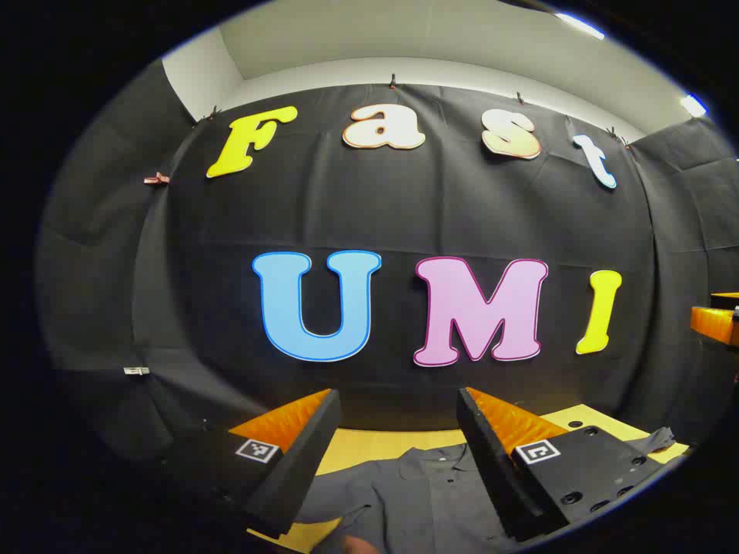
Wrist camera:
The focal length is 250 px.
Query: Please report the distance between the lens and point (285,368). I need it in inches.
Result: 24.1 in.
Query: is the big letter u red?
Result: no, the u is blue.
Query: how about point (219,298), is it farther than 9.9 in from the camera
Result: Yes.
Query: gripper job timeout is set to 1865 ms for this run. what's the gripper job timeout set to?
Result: 1865 ms
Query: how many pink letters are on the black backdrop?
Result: just one
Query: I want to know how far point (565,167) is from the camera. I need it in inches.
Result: 19.9 in.
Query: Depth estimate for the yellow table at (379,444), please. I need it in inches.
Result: 22.7 in.
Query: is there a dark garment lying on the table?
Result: yes, a dark grey garment is lying on it.
